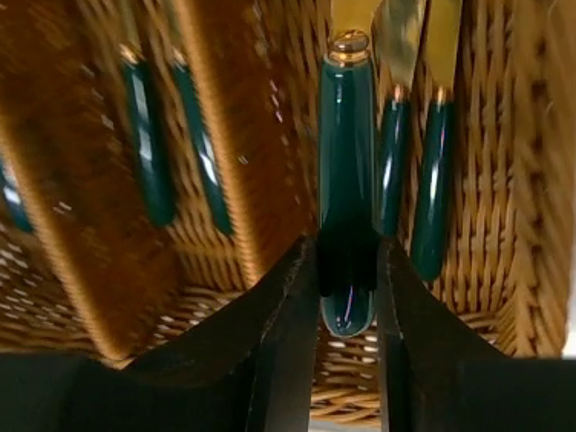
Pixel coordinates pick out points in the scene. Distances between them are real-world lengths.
The distance of the spot at pixel (567, 301) from the spot at pixel (267, 316) is about 12 cm.
Between the spot at pixel (337, 166) and the spot at pixel (567, 301), the one that comes first in depth is the spot at pixel (337, 166).
Measured from the camera, the farther of the spot at pixel (267, 316) and the spot at pixel (65, 276) is the spot at pixel (65, 276).
Of the spot at pixel (544, 16) and the spot at pixel (402, 282), the more distant from the viewpoint is the spot at pixel (544, 16).
Measured from the camera, the spot at pixel (441, 362) is 7 cm away.
